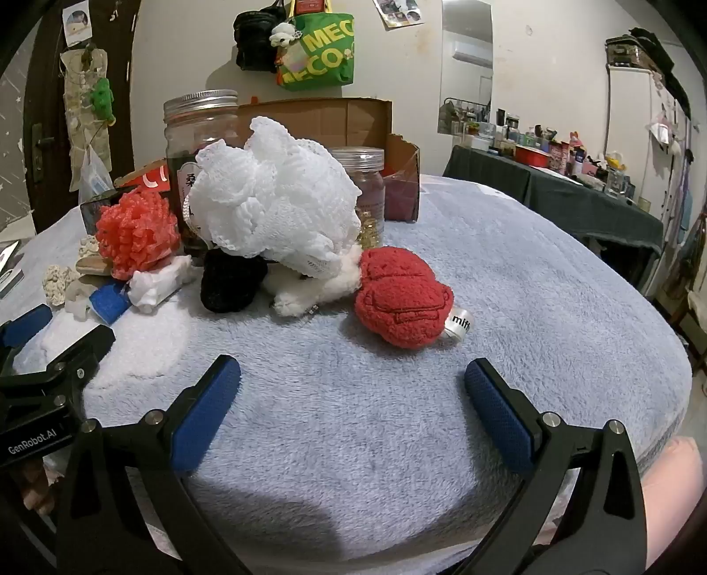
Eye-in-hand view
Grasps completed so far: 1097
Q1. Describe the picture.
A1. A gripper faces a pile of soft items, jars and a cardboard box on a fuzzy blue-grey cover in a cluttered room.

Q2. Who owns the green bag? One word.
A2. Unknown

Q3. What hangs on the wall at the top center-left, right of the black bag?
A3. It is a green bag with yellow lettering.

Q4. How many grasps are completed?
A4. So far, 1097 grasps are completed.

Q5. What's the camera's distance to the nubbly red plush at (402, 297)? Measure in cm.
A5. 11.3cm.

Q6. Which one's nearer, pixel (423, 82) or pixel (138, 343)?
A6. Pixel (138, 343).

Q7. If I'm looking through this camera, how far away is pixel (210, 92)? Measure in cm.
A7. 12.7cm.

